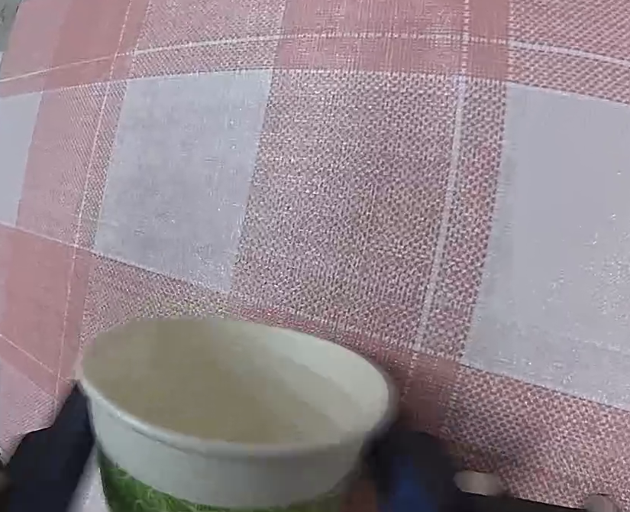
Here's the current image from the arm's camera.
the spot at 554,497 depth value: 104 millimeters
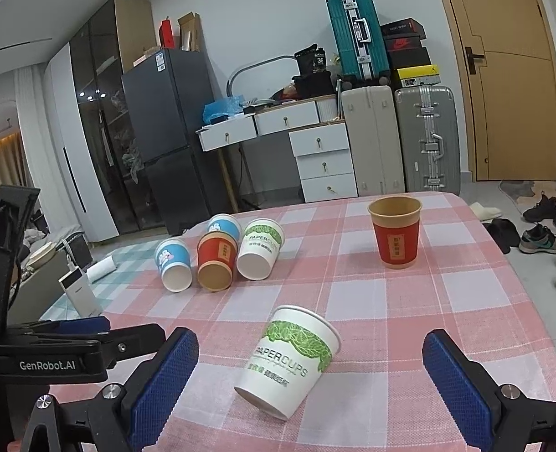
the spot at 222,21 depth value: 1922 millimeters
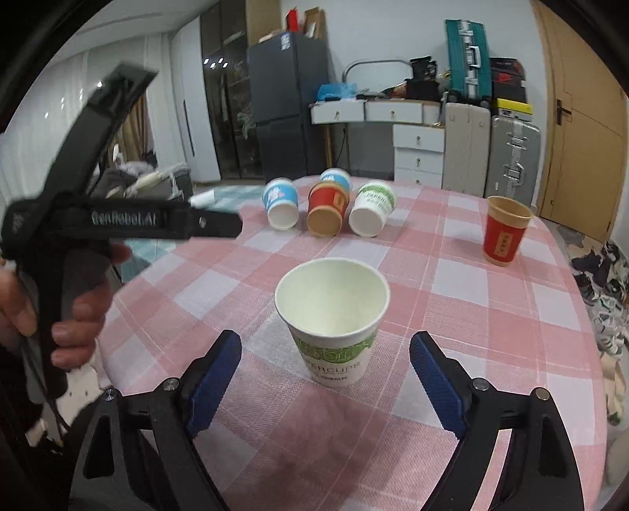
the spot at 469,186 depth value: 1344 millimeters
